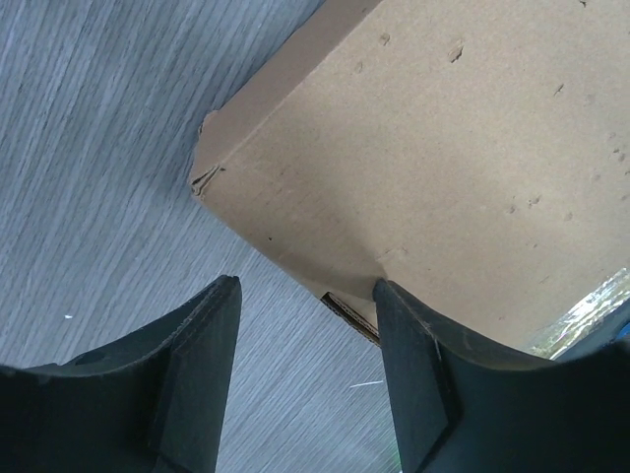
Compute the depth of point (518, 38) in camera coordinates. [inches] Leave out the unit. 4.4
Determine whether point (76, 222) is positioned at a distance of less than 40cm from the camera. Yes.
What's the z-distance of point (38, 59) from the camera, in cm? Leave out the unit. 14.2
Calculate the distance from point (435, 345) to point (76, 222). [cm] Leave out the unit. 16.5
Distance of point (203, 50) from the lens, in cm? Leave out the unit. 15.2
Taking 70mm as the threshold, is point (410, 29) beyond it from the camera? Yes.
